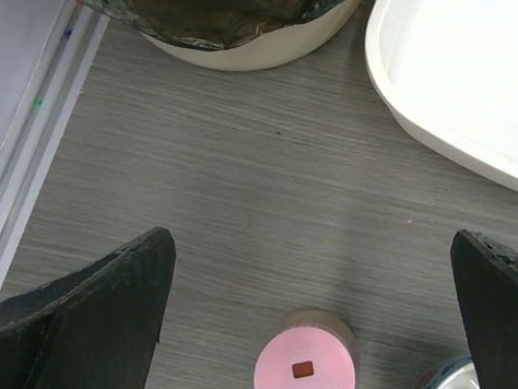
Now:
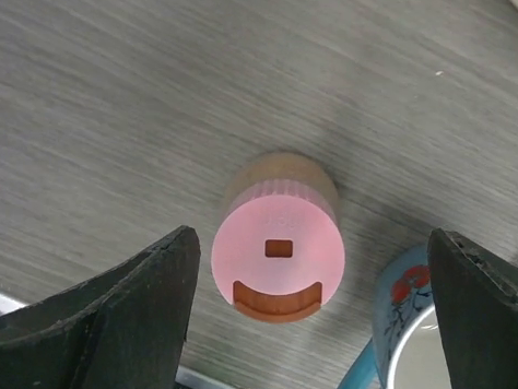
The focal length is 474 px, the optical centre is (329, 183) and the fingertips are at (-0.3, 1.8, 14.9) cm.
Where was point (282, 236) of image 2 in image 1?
[303, 359]
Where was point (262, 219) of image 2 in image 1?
[286, 348]
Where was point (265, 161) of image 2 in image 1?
[287, 318]
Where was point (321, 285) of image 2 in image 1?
out of view
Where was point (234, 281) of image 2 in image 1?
out of view
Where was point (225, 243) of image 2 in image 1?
[262, 374]
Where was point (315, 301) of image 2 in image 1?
out of view
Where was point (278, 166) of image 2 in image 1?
[297, 318]
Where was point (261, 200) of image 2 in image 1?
[282, 335]
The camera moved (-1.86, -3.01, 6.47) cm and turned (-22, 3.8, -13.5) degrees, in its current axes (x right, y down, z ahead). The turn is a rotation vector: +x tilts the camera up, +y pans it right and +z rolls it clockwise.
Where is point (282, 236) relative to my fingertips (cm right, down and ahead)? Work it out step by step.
Same point in image 1: (303, 359)
Lens distortion: small
Corrected for the turn = (303, 359) rotated by (22, -3.8, 13.5) degrees = (256, 158)
Disparity in y = 158 - 236 = -78 px
Pixels from centre = 158 - 183 = -25 px
Depth = (focal length * move down - pixels from centre * move ahead) / disparity = (474 * (-3.01) - (-25) * 6.47) / (-78) = (-1426.74 - (-161.75)) / (-78) = -1264.99 / (-78) = 16.2 cm
Right of the camera = (x - centre x) * depth / focal length = (282 - 329) * 16.2 / 474 = -1.6 cm
Down from the camera = (y - centre y) * depth / focal length = (236 - 183) * 16.2 / 474 = 1.8 cm
Offset = (right, down, depth) - fingertips = (-1.6, 1.8, 16.2) - (-0.3, 1.8, 14.9) = (-1.3, 0.0, 1.3) cm
Between the fingers? maybe
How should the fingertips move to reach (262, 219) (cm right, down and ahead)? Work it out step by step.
Same point in image 1: (286, 348)
Lens distortion: small
Corrected for the turn = (286, 348) rotated by (22, -3.8, 13.5) degrees = (242, 144)
Disparity in y = 144 - 219 = -75 px
Pixels from centre = 144 - 183 = -39 px
Depth = (focal length * move down - pixels from centre * move ahead) / disparity = (474 * (-3.01) - (-39) * 6.47) / (-75) = (-1426.74 - (-252.33)) / (-75) = -1174.41 / (-75) = 15.7 cm
Right of the camera = (x - centre x) * depth / focal length = (262 - 329) * 15.7 / 474 = -2.2 cm
Down from the camera = (y - centre y) * depth / focal length = (219 - 183) * 15.7 / 474 = 1.2 cm
Offset = (right, down, depth) - fingertips = (-2.2, 1.2, 15.7) - (-0.3, 1.8, 14.9) = (-1.9, -0.6, 0.8) cm
Between the fingers? maybe
